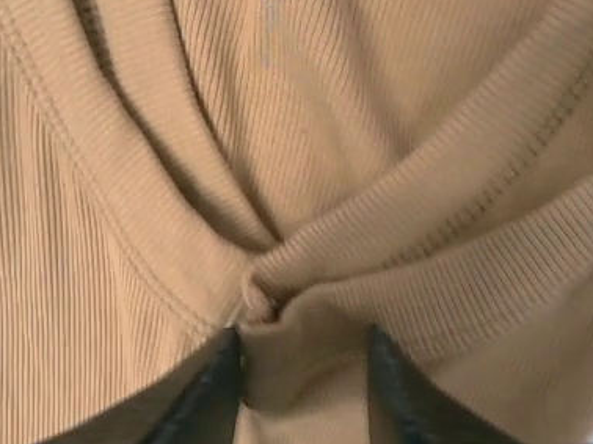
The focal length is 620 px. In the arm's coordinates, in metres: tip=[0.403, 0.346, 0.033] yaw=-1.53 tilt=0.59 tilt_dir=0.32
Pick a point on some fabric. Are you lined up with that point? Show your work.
Fabric: at (458, 121)
Spot straight below the gripper: (300, 344)
Error right in the picture ≈ 0.034 m
Error up in the picture ≈ 0.053 m
Picture right, in the arm's axes = (cos(yaw), sin(yaw)) = (cos(-1.53), sin(-1.53)) = (0.041, -0.999)
Picture up, in the arm's axes = (-sin(yaw), cos(yaw)) = (0.999, 0.041)
Move = error right × picture right + error up × picture up = 0.034 × (0.041, -0.999) + 0.053 × (0.999, 0.041) = (0.054, -0.032) m
Goal = tip + move = (0.403, 0.346) + (0.054, -0.032) = (0.457, 0.314) m
Length of the move = √(0.054² + (-0.032)²) = 0.063 m
Lined up (within 0.02 m)? 0.063 ≥ 0.02, so no
